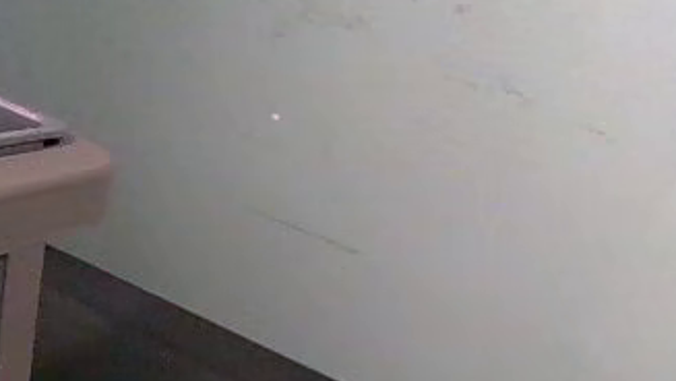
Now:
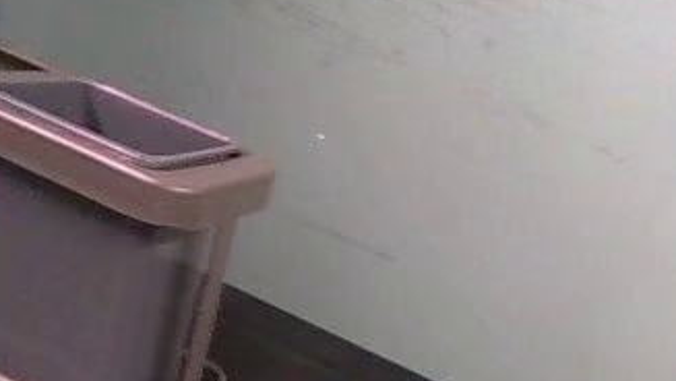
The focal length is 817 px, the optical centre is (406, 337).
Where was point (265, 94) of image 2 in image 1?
[212, 69]
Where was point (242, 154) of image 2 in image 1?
[62, 140]
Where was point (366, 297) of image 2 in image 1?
[330, 295]
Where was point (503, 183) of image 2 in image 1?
[480, 167]
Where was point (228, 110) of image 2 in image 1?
[171, 88]
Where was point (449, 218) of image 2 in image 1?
[420, 207]
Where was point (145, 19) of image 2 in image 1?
out of view
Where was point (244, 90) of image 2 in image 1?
[189, 64]
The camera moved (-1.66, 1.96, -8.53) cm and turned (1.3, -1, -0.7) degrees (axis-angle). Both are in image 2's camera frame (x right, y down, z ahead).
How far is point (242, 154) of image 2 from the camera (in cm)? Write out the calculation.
Same point in image 1: (62, 140)
Lens distortion: small
Corrected for the turn = (62, 140) rotated by (-1.3, 1, 0.7) degrees = (83, 157)
Shift in x = 83 − 242 = -159 px
Pixels from centre = 83 − 406 = -323 px
Depth = (focal length × move right − pixels from centre × move ahead) ÷ shift = (817 × (-1.66) − (-323) × (-8.53)) ÷ (-159) = (-1356.22 − 2755.19) ÷ (-159) = -4111.41 ÷ (-159) = 25.9 cm
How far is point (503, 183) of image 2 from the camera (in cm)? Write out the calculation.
Same point in image 1: (480, 167)
Lens distortion: small
Corrected for the turn = (480, 167) rotated by (-1.3, 1, 0.7) degrees = (496, 187)
Shift in x = 496 − 503 = -7 px, too small to triangulate
Depth by eye ≈ 77.1 cm
